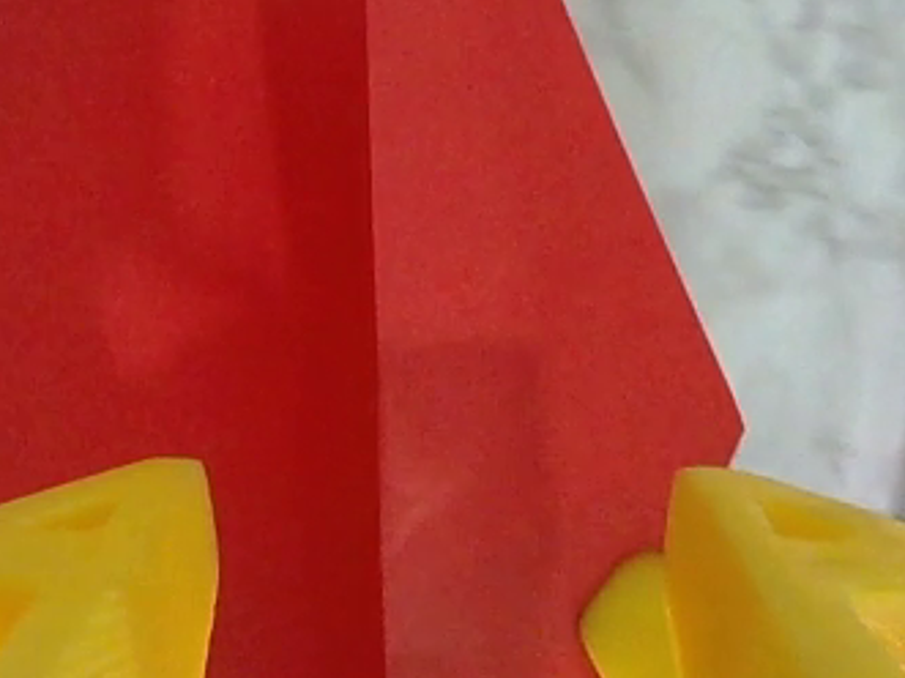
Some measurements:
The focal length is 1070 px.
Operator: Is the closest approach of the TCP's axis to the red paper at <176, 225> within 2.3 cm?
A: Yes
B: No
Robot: B
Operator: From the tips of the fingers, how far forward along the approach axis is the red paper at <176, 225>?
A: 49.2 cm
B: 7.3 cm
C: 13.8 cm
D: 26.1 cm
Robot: B
